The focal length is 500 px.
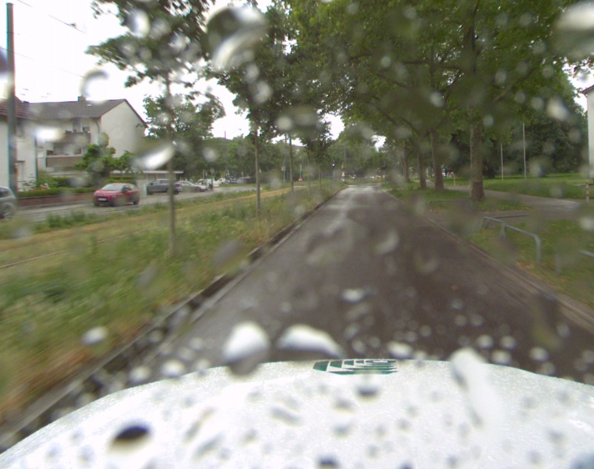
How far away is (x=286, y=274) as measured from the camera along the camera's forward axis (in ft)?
25.8

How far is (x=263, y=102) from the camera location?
48.1 feet

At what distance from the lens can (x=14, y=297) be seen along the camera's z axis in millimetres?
4338

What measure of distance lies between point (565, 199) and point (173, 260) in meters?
19.9

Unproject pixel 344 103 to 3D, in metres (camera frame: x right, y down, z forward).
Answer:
(3.68, -9.69, 36.76)

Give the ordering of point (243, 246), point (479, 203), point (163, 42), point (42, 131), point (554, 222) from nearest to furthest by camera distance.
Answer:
point (163, 42), point (243, 246), point (554, 222), point (479, 203), point (42, 131)

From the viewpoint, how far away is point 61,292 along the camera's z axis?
18.3 ft

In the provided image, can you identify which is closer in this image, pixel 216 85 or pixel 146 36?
pixel 146 36

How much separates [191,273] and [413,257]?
3.94 meters

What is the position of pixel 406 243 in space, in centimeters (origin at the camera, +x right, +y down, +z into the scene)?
(240, 17, 1081)

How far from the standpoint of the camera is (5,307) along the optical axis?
4.09 meters

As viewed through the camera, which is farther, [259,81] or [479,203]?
[479,203]

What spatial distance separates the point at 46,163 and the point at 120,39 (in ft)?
195

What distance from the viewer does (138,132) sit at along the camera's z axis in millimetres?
69318

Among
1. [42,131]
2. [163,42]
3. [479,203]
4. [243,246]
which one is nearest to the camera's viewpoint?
[163,42]

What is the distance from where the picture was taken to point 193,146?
69.7 metres

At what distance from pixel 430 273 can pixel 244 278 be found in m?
2.79

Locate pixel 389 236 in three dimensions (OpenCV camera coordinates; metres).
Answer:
(2.27, 0.03, 12.12)

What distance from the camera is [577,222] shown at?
490 inches

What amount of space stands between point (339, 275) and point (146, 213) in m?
19.2

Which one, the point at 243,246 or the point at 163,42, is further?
the point at 243,246

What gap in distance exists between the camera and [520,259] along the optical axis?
26.2ft

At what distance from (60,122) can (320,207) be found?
48.4m
